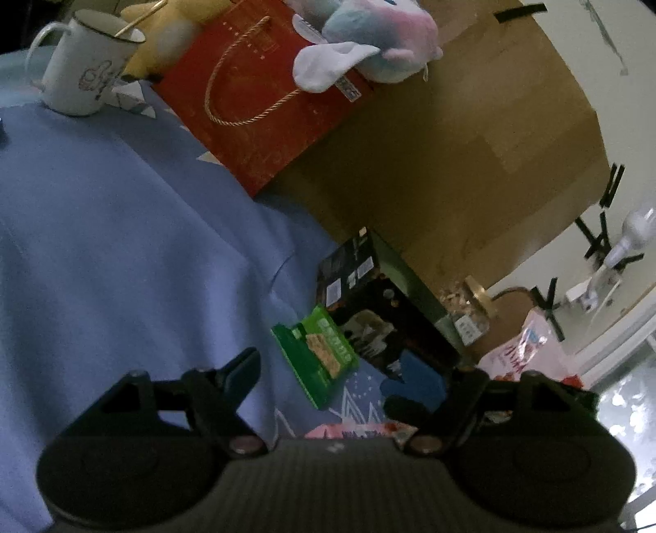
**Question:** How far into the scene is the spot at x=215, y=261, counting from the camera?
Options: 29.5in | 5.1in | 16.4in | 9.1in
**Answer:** 9.1in

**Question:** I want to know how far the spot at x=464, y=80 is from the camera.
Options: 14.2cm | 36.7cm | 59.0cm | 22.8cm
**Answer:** 36.7cm

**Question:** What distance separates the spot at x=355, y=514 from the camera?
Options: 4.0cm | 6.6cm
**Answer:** 4.0cm

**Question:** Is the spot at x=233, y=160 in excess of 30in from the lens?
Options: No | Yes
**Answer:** No

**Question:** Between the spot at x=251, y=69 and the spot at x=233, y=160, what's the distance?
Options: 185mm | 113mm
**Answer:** 113mm

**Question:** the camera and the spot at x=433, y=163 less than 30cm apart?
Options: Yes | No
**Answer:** No

